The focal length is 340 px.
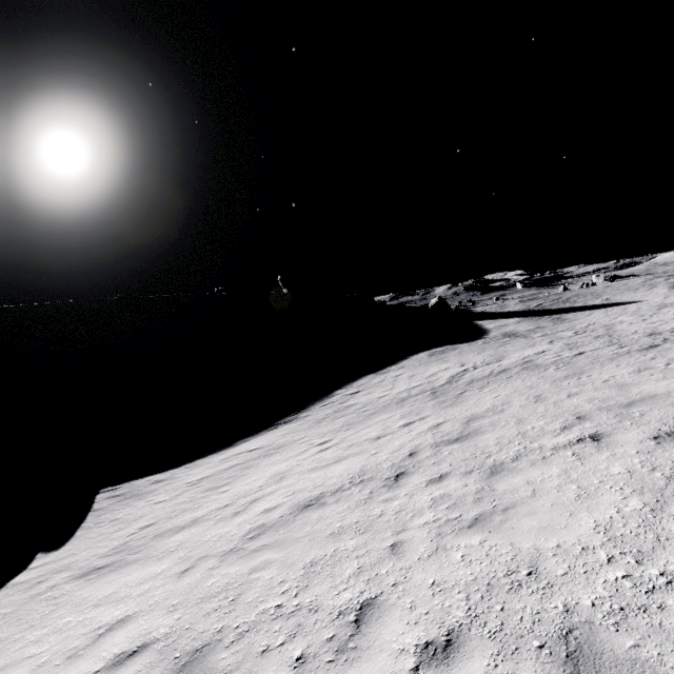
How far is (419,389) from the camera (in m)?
18.1

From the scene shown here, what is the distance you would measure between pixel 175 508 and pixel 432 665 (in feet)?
32.0

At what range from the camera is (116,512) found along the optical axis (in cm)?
1144

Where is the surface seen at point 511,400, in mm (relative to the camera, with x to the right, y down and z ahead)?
(5855, 2140, 11320)

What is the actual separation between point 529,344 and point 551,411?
51.9 ft

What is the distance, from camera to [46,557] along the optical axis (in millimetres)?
9125

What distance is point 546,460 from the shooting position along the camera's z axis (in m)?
6.58

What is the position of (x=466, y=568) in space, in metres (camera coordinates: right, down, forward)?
(1.66, 2.97, 4.33)

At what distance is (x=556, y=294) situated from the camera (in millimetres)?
54844

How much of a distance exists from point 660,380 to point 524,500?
697cm

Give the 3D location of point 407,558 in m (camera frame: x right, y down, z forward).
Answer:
(1.02, 3.23, 4.91)

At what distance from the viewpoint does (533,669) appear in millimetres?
2855

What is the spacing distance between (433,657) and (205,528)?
22.7 feet

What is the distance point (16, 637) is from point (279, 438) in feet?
36.1

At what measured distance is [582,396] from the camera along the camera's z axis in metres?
9.63

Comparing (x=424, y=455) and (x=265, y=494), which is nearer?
(x=424, y=455)

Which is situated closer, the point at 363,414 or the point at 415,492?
the point at 415,492

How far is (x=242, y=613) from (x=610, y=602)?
14.4 ft

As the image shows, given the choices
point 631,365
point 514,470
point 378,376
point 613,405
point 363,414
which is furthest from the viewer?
point 378,376

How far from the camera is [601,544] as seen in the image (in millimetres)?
4016

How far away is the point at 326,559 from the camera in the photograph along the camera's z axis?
215 inches

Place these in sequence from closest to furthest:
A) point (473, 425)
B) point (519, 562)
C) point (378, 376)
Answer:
point (519, 562)
point (473, 425)
point (378, 376)
